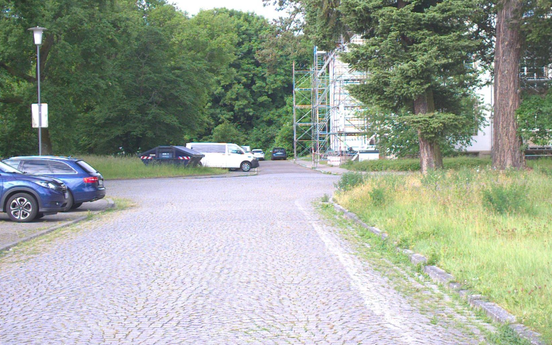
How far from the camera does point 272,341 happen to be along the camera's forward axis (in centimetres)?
892

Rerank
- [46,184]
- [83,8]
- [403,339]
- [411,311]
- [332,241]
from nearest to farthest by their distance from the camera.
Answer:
[403,339] → [411,311] → [332,241] → [46,184] → [83,8]

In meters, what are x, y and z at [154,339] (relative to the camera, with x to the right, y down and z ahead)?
(-0.95, 1.30, 8.92)

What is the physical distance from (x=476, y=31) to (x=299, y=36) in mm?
6986

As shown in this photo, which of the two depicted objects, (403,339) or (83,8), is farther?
(83,8)

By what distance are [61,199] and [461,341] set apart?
1750 centimetres

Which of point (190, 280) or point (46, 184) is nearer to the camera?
point (190, 280)

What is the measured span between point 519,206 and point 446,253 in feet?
23.3

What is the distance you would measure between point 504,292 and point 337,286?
2218 mm

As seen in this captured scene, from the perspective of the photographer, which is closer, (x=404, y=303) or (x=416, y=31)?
(x=404, y=303)

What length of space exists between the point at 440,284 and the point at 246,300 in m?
2.72

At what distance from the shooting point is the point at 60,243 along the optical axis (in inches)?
716

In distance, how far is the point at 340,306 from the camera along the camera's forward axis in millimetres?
10882

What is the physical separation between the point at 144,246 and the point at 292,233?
362 cm

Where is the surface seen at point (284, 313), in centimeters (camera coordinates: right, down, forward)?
(8, 125, 1021)

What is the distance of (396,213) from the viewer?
21662 mm

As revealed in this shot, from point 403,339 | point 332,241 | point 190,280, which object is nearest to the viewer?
point 403,339

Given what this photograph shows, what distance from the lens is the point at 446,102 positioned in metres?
41.3

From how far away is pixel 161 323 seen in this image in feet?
32.3

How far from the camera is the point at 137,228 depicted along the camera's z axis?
20977mm

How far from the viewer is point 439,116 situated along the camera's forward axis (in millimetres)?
36178

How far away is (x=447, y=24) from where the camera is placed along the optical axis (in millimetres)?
37157

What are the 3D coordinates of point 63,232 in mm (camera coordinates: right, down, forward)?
(-3996, 1124, 21476)
